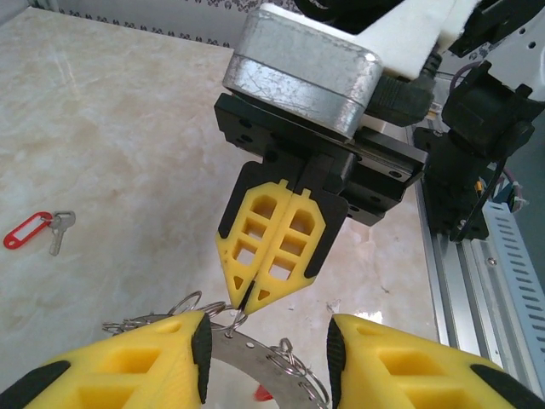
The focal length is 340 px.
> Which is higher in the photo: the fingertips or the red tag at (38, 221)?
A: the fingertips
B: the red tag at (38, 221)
B
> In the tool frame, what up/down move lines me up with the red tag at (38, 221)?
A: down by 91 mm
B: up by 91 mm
A
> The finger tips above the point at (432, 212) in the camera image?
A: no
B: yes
A
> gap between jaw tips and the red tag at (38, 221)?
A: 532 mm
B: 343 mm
B
